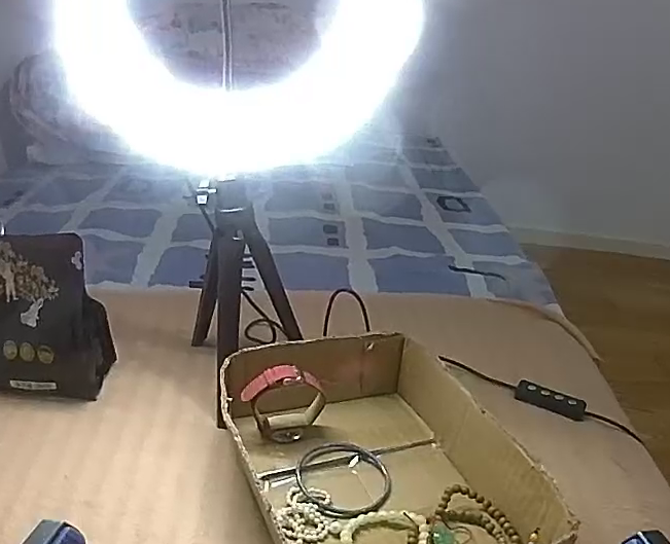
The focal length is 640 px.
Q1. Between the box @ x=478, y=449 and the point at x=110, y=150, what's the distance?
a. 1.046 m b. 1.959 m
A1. a

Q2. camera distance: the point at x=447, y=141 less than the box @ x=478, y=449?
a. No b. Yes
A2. a

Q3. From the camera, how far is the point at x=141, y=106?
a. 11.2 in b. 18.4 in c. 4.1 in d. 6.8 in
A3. b

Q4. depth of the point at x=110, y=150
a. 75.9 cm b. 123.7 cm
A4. b

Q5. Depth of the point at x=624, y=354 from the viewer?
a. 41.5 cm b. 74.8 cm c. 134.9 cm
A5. c

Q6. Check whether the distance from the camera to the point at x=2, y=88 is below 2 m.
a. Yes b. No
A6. a

